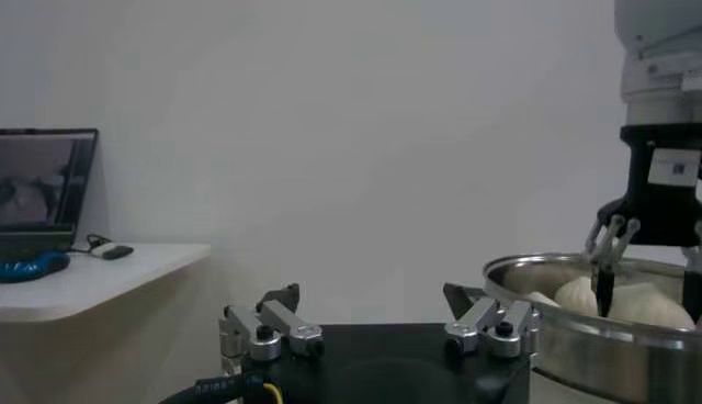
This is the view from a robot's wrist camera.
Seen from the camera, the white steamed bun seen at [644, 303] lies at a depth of 352 millimetres.
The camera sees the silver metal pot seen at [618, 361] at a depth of 303 millimetres.
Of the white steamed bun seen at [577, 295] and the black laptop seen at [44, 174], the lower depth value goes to the white steamed bun.
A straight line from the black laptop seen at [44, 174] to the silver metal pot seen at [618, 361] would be 950 millimetres long.
